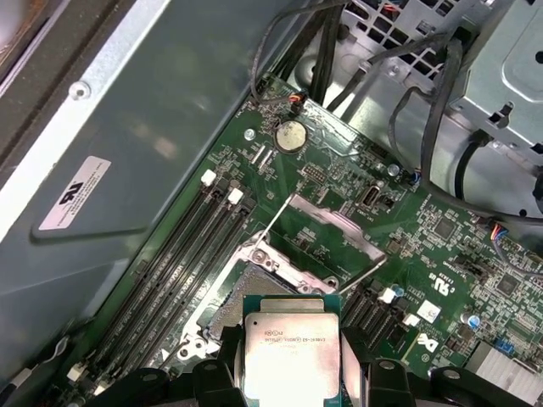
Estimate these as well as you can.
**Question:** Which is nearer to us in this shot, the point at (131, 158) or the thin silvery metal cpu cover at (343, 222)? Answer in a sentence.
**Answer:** From the camera's viewpoint, the closer of the point at (131, 158) and the thin silvery metal cpu cover at (343, 222) is the point at (131, 158).

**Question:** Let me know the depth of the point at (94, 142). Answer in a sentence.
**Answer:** The distance between the lens and the point at (94, 142) is 4.2 in.

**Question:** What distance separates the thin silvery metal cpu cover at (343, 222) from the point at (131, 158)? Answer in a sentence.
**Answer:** The straight-line distance between the thin silvery metal cpu cover at (343, 222) and the point at (131, 158) is 5.6 in.

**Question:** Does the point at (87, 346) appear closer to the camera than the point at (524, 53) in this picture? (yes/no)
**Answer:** No

